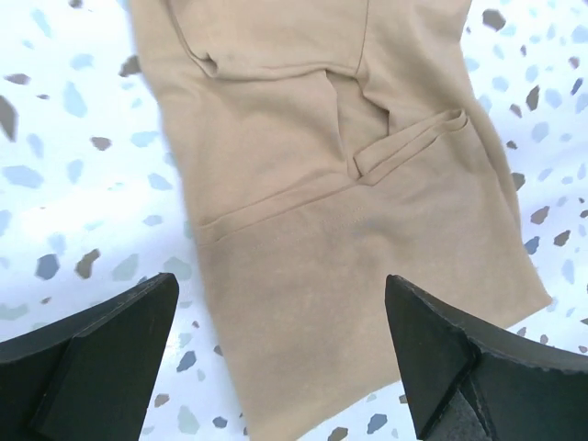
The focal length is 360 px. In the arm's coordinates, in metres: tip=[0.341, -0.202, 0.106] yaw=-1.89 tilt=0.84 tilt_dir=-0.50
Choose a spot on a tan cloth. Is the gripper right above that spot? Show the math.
Tan cloth: pixel (333, 140)
Where the gripper would land: (257, 257)
Offset right in the image ≈ 0.050 m
Offset up in the image ≈ 0.080 m
Image right, in the arm's axes = (cos(yaw), sin(yaw)) = (cos(-1.89), sin(-1.89)) = (-0.314, -0.949)
Image up, in the arm's axes = (-sin(yaw), cos(yaw)) = (0.949, -0.314)
Move = offset right × image right + offset up × image up = 0.050 × (-0.314, -0.949) + 0.080 × (0.949, -0.314) = (0.060, -0.073) m
Target = tip + move = (0.341, -0.202) + (0.060, -0.073) = (0.401, -0.275) m
Distance to move = √(0.060² + (-0.073)²) = 0.094 m
Lined up (within 0.02 m)? 0.094 ≥ 0.02, so no
